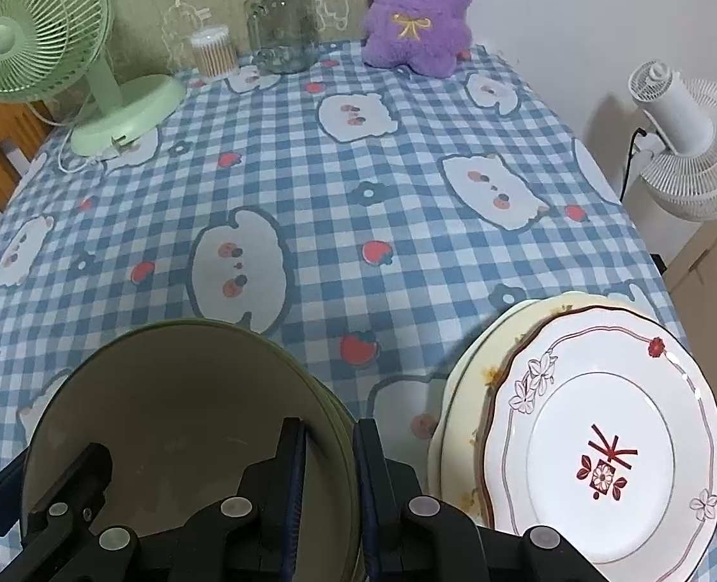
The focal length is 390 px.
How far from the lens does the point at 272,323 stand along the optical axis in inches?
10.14

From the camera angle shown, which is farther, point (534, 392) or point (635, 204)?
point (635, 204)

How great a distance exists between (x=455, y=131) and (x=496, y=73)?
7.06 inches

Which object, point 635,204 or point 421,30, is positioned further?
point 635,204

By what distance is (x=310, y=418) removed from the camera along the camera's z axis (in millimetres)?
112

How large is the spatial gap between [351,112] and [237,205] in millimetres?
170

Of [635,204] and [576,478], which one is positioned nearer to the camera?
[576,478]

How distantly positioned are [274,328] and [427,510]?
0.641ft

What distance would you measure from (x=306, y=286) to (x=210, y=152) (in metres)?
0.202

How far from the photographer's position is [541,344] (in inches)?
7.57

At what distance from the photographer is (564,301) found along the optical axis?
0.715ft

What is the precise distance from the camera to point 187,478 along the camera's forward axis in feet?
0.476

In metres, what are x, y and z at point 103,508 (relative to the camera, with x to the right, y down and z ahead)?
(-0.104, 0.088, 0.118)

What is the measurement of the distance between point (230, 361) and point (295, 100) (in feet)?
1.222

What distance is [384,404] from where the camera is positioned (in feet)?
0.743

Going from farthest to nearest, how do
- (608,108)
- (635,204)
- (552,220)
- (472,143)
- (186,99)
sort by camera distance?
(635,204) > (608,108) > (186,99) > (472,143) > (552,220)

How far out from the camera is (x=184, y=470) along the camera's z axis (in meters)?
0.146

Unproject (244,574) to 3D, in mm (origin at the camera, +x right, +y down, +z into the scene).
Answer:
(-21, 53, 58)

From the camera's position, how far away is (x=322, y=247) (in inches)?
11.49

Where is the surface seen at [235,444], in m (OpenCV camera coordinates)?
(-0.051, 0.064, 0.149)

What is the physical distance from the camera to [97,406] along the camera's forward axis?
12.6 cm

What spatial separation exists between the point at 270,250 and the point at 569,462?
24.8 centimetres

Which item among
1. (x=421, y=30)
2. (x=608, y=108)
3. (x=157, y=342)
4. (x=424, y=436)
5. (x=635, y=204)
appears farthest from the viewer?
(x=635, y=204)
